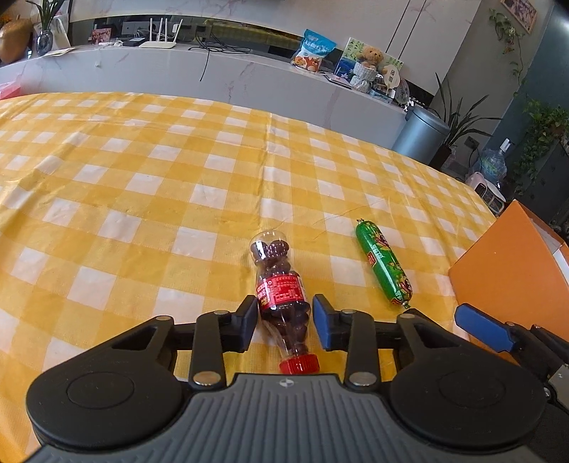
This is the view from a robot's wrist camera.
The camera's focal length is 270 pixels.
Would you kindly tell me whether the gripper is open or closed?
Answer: The gripper looks open, with a gap between its black parts.
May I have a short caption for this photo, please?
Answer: Black gripper at a table with a checked cloth
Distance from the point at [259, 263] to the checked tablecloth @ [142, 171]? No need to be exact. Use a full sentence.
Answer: The segment joining the checked tablecloth @ [142, 171] and the point at [259, 263] has a length of 149 mm.
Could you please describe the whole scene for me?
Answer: A table covered with a yellow and white checked cloth holds a dark, rounded object with red parts and a slim green object. Black gripper parts are visible along the bottom edge, and a brown cardboard box stands on the right. Behind the table there is a pale ledge with a blue packet and other items on it, with some plants to the right.
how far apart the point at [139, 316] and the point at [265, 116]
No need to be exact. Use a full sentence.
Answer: The Euclidean distance from the point at [139, 316] to the point at [265, 116] measures 334 mm.
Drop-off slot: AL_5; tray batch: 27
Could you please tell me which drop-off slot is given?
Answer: The drop-off slot is AL_5.
